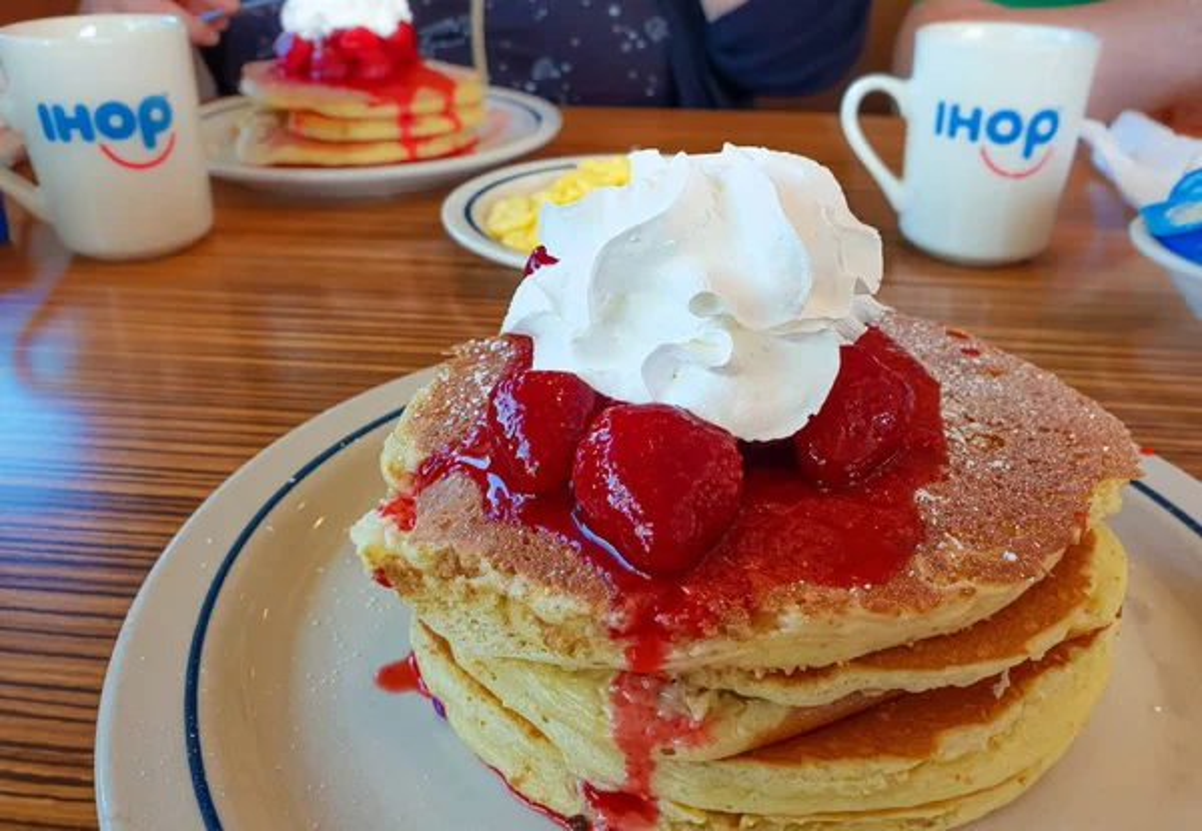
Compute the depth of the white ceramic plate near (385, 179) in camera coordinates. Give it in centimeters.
Estimated at 73.2 centimeters.
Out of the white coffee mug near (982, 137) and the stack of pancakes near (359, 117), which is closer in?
Looks like the white coffee mug.
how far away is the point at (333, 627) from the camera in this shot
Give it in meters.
0.439 meters or so.
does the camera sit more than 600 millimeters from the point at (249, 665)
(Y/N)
N
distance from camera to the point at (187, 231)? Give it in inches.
26.9 inches.
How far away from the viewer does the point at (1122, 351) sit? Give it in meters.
I'd say 0.590 meters.
